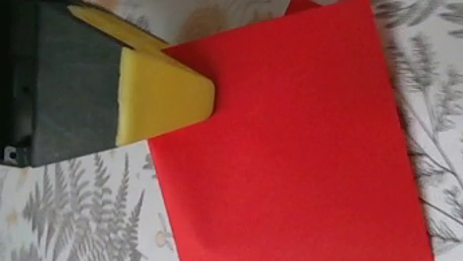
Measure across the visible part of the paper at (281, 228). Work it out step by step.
Actual span ≈ 9.6 cm
Opposite edges: (179, 253), (417, 195)
Span in pixels = √((417 − 179)² + (253 − 195)²) = 245 px
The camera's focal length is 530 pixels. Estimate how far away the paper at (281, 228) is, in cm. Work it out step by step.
Depth = focal length × actual span / span in pixels = 530 × 9.6 / 245 = 20.8 cm
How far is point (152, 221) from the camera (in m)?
0.287
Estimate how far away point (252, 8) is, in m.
0.249
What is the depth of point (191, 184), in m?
0.207
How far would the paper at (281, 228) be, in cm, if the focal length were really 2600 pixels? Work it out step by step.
Depth = focal length × actual span / span in pixels = 2600 × 9.6 / 245 = 101.9 cm
